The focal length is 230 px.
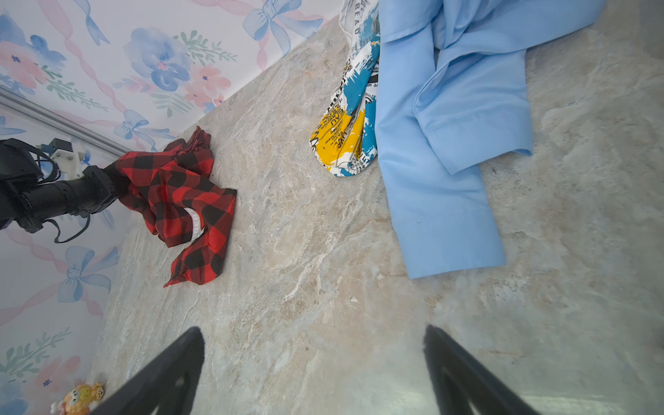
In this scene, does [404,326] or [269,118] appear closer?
[404,326]

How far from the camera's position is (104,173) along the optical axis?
1.633 ft

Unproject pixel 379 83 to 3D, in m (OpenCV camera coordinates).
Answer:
(0.079, -0.148, 0.298)

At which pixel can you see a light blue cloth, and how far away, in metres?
(449, 107), 0.264 metres

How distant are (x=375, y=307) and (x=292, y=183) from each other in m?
0.23

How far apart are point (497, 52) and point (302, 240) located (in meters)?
0.32

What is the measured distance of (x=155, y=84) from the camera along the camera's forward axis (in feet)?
2.04

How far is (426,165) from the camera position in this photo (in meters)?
0.27

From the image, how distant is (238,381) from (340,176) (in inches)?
12.44

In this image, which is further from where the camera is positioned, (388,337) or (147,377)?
(388,337)

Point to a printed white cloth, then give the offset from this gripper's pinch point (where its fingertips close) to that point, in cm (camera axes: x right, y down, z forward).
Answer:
(352,118), offset (5.0, -16.8, 23.6)

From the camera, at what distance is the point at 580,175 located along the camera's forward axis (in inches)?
8.43

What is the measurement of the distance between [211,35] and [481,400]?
2.264 ft

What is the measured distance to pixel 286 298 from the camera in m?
0.34

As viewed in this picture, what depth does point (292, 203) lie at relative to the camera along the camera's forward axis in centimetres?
38.9

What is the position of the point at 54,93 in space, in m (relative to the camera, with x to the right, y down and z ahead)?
(-0.698, -0.284, 0.615)

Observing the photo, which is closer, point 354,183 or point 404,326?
point 404,326

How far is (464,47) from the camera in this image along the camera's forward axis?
0.835 ft

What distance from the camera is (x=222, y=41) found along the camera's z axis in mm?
545
